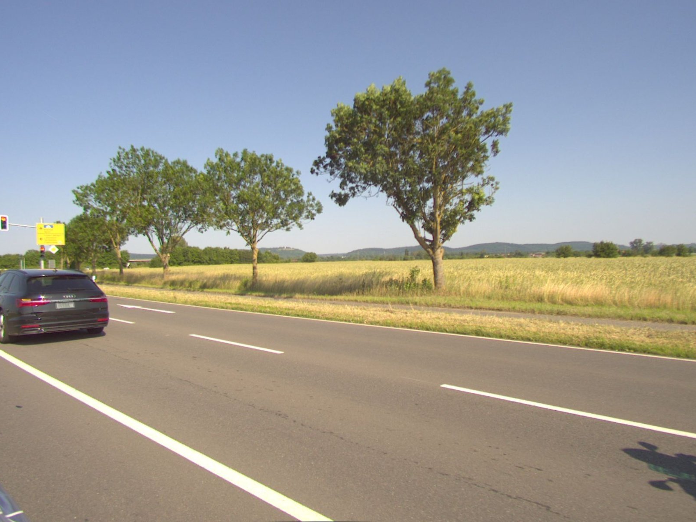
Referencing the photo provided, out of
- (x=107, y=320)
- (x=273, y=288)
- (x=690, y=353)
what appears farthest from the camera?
(x=273, y=288)

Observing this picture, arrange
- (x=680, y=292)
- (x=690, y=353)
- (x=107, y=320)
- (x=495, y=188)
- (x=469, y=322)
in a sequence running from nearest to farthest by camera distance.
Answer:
(x=690, y=353) → (x=107, y=320) → (x=469, y=322) → (x=680, y=292) → (x=495, y=188)

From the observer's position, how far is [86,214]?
165ft

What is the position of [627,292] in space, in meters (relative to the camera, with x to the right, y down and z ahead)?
(9.72, 1.07, 15.70)

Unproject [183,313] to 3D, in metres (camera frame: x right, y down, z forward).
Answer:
(-5.32, 1.66, 13.77)

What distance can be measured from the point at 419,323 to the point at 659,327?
5.76 metres

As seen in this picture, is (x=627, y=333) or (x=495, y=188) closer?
(x=627, y=333)

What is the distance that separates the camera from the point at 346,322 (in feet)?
38.5

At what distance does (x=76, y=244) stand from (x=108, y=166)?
3734cm

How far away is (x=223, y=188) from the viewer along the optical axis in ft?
87.4

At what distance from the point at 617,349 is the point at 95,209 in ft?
181

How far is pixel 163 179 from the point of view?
1484 inches

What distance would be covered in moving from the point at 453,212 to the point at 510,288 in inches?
168

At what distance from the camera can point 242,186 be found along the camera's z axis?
27995 millimetres

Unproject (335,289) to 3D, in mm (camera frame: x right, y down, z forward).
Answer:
(-749, 1538, 24408)

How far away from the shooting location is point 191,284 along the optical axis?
3463 centimetres

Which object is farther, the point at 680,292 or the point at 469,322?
the point at 680,292

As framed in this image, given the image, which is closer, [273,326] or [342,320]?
[273,326]

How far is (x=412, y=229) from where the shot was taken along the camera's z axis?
1993 cm

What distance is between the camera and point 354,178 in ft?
66.7

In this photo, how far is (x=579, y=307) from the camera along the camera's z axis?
1542 cm

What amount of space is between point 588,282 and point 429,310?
8.03 metres

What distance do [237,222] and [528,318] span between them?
19.3 meters
